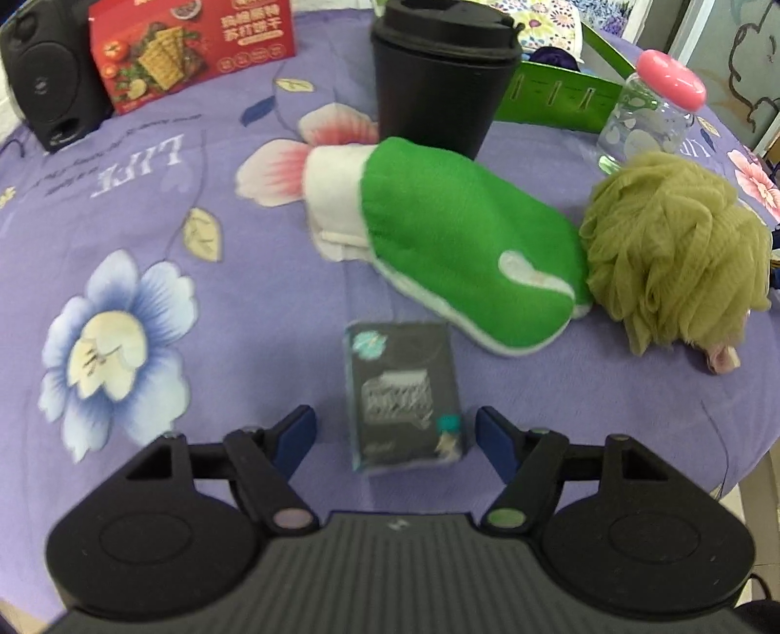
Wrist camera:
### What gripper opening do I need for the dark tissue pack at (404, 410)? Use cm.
4.4 centimetres

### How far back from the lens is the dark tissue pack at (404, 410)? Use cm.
14.2 centimetres

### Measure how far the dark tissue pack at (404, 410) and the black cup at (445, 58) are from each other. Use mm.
163 millimetres

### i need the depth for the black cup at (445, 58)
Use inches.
5.5 inches

